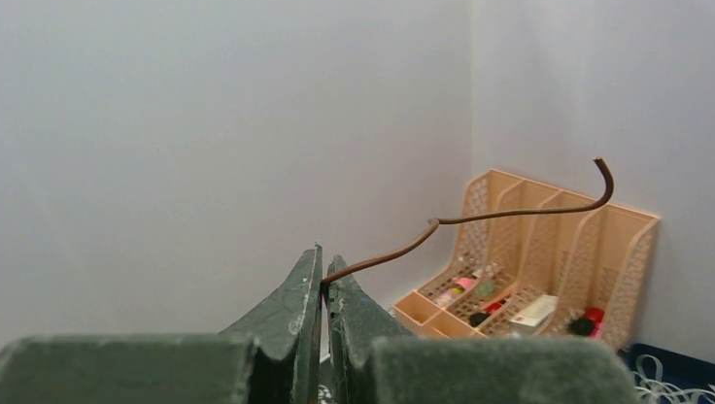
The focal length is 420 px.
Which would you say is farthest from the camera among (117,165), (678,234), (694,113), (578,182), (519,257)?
(519,257)

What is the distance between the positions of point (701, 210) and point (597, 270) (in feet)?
0.703

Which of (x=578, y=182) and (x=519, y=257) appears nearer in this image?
(x=578, y=182)

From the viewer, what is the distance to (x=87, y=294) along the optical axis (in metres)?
0.595

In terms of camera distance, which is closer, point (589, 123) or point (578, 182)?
point (589, 123)

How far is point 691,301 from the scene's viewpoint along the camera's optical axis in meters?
0.733

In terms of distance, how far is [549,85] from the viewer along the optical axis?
2.575 feet

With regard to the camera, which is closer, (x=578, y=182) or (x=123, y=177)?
(x=123, y=177)

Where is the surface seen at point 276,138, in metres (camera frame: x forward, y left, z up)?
(0.702, 0.137, 0.107)

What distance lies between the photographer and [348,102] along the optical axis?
76.5 cm

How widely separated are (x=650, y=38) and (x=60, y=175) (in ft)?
2.791

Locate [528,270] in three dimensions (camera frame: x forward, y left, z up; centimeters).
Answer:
(88.7, -35.2, -14.2)

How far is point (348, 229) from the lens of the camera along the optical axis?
2.824 ft

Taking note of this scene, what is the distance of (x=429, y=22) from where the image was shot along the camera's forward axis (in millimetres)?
814

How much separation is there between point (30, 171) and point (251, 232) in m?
0.333

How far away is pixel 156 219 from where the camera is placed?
0.625 metres

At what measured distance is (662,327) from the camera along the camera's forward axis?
0.795 meters

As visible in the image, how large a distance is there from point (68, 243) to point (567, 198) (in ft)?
2.797

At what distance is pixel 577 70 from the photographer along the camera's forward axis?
0.734 m

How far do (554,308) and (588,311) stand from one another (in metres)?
0.137

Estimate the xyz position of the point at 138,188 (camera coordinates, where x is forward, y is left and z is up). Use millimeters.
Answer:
(595, 322, 19)

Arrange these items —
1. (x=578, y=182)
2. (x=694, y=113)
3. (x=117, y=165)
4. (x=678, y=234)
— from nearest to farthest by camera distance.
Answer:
(x=117, y=165) → (x=694, y=113) → (x=678, y=234) → (x=578, y=182)

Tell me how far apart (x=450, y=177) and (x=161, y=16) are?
68.5cm
